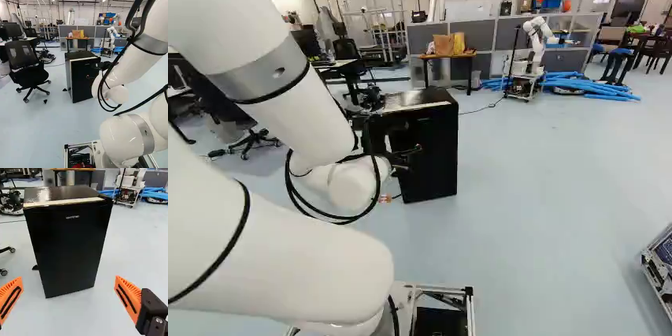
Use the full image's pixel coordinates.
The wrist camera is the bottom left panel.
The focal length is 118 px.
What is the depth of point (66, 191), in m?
0.740
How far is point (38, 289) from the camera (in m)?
1.098
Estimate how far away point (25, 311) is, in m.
0.950
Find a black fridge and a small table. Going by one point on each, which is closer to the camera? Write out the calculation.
Black fridge: pixel (69, 246), depth ≈ 71.7 cm
Small table: pixel (74, 169), depth ≈ 250.5 cm
Compare the depths: 71.7 < 250.5
Closer to the camera: black fridge
